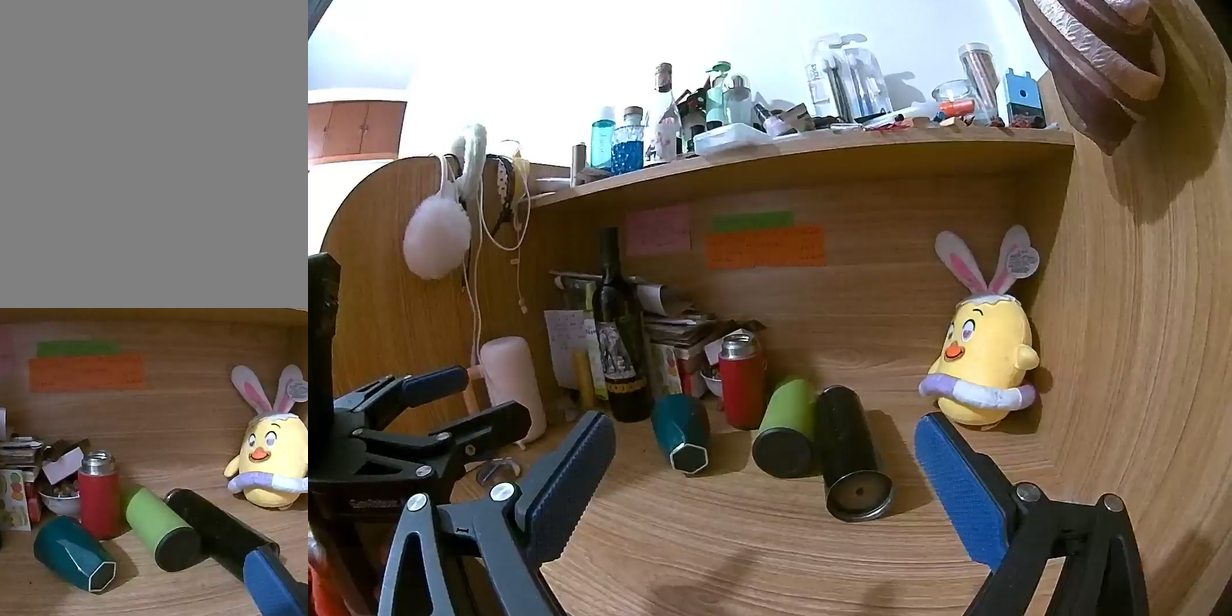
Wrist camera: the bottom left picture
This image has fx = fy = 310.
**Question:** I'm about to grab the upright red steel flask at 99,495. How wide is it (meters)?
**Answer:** 0.060m.

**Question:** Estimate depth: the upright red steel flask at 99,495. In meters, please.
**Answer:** 0.445m.

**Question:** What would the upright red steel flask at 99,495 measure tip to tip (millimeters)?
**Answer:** 135mm.

